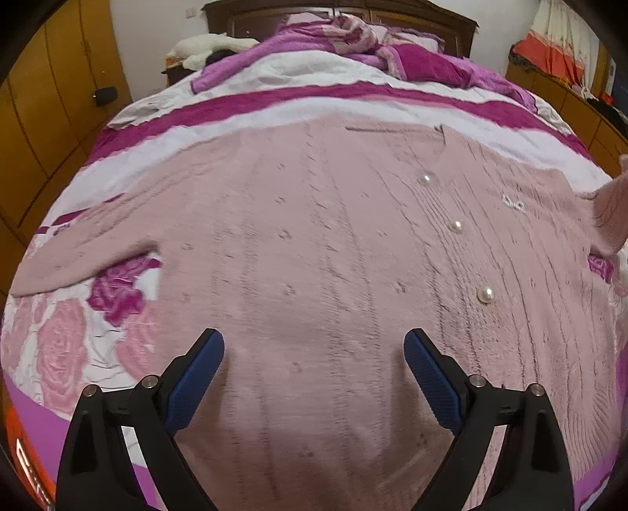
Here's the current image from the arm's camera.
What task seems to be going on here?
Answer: It looks like a piece of knitwear laid out on a bed is about to be folded or picked up.
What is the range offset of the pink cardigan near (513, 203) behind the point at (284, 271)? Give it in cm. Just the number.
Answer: 4.1
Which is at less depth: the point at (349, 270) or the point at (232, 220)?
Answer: point at (349, 270)
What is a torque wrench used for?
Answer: A torque wrench is used to tighten a bolt or nut to a set amount of turning force.
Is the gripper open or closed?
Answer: The gripper is open, with a wide gap between its two fingers.
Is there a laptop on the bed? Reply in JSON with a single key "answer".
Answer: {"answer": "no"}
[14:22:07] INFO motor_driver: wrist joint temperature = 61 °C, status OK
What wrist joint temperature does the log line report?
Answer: 61 °C
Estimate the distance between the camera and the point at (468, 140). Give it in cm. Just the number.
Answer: 26.3
